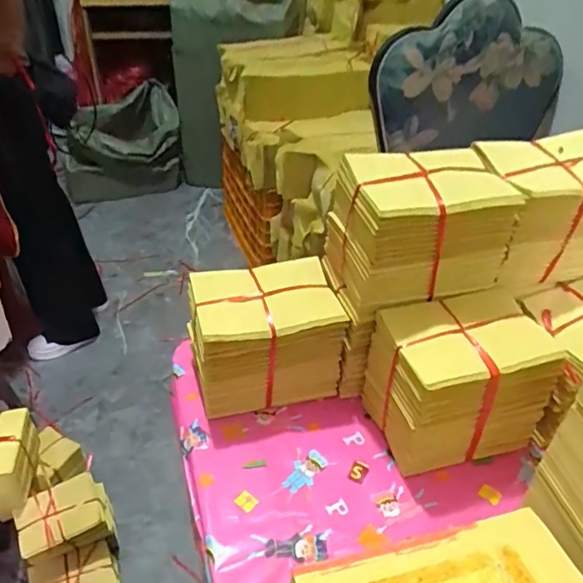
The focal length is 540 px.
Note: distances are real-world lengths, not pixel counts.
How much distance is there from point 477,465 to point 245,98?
1.638 m

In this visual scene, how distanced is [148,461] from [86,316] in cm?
69.6

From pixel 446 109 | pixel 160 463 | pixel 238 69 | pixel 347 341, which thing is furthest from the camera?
pixel 238 69

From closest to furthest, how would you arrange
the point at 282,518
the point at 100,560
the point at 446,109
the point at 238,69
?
the point at 282,518
the point at 100,560
the point at 446,109
the point at 238,69

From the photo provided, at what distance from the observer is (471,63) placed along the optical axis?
1187 mm

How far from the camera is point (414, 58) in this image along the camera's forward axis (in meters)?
1.157

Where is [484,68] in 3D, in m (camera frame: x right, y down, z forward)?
(0.416, -0.476, 1.197)

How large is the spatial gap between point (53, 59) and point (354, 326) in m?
2.338

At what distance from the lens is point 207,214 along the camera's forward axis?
2.395 metres

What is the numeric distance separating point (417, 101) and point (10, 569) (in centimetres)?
139.1

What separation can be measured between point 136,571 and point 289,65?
1.657 m

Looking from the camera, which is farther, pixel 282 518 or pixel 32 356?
pixel 32 356

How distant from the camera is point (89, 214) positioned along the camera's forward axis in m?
2.465

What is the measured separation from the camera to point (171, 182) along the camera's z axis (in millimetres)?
2705

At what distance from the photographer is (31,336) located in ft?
5.944

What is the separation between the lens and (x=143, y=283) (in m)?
2.096

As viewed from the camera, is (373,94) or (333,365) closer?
(333,365)

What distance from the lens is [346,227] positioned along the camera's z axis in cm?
56.7

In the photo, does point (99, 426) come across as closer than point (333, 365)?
No

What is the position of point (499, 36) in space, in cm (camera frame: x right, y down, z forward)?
(43.0, -52.4, 115.6)

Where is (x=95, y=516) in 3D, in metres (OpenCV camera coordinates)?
(-0.401, 0.462, 1.061)

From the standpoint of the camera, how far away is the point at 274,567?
0.481m

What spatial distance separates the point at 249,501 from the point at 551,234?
1.399 ft
